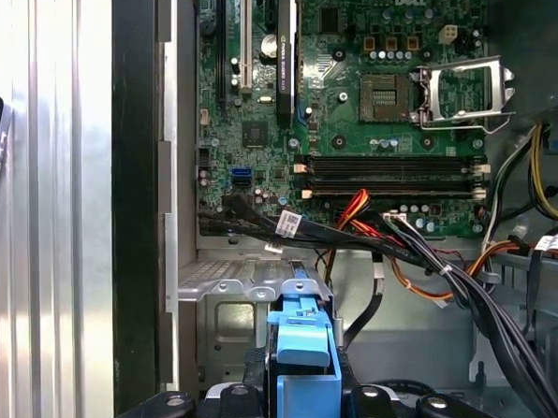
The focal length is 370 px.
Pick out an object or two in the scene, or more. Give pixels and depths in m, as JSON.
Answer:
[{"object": "silver cage", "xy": [241, 288], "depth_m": 0.174}, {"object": "blue carrier", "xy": [301, 360], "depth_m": 0.120}]

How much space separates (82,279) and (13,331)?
81mm

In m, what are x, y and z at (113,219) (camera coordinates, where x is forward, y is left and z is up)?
(0.156, 0.070, -0.004)

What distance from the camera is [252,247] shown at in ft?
1.060

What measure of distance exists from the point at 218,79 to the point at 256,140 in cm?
6.1

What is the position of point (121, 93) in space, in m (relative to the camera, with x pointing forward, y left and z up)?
(0.156, 0.067, 0.049)

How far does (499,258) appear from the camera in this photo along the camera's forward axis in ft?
0.951

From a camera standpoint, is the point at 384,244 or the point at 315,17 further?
the point at 315,17

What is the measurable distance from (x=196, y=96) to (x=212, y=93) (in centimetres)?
1.4

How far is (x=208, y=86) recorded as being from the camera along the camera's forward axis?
12.40 inches

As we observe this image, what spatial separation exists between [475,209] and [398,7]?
0.603 feet

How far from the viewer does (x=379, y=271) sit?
10.70 inches

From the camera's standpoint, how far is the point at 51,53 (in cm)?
32.9

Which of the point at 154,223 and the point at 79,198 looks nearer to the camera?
the point at 154,223

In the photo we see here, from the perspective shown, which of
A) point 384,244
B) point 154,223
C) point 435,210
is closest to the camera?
point 154,223

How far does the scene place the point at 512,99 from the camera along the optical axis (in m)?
0.294

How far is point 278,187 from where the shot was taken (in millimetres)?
315

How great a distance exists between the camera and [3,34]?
1.079 ft
